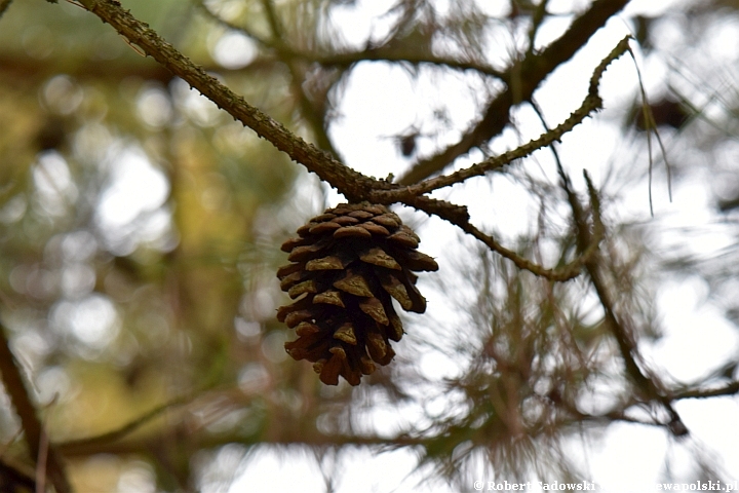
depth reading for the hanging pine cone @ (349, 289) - 30.5 cm.
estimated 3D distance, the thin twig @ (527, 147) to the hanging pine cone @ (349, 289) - 6.5 cm.
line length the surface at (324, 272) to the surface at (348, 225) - 1.8 cm.
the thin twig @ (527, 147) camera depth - 31.4 cm.
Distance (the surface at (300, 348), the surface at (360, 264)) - 2.9 cm.
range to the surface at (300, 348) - 31.2 cm.
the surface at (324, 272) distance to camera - 31.6 cm.
